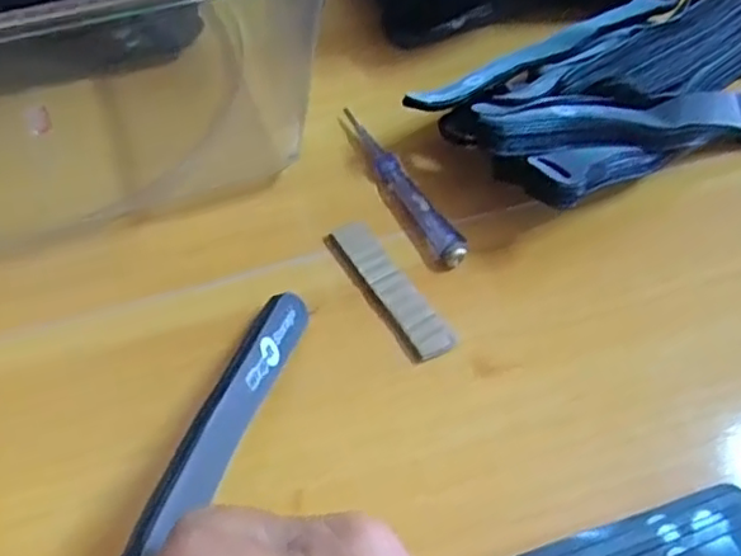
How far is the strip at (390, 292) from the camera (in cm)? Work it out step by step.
Edges: (341, 226), (439, 355)
True size across the view ≈ 8.1 cm
Size in pixels = sqrt((439 - 341)^2 + (355 - 226)^2) = 162 px
Focal length ≈ 750 px
Depth = focal length * true size / size in pixels = 750 * 8.1 / 162 = 37.5 cm
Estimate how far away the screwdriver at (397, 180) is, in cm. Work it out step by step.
Edges: (342, 109), (465, 255)
True size across the view ≈ 10.4 cm
Size in pixels = sqrt((465 - 342)^2 + (255 - 109)^2) = 191 px
Depth = focal length * true size / size in pixels = 750 * 10.4 / 191 = 40.8 cm
